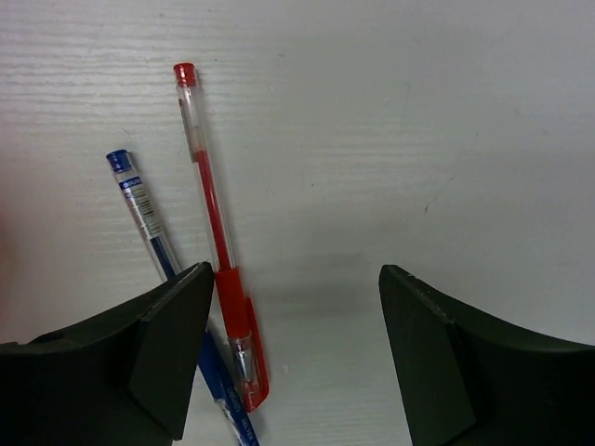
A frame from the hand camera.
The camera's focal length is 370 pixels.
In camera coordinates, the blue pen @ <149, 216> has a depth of 15.2 centimetres.
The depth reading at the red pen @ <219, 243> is 15.6 centimetres.
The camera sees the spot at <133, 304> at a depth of 10.0 centimetres.
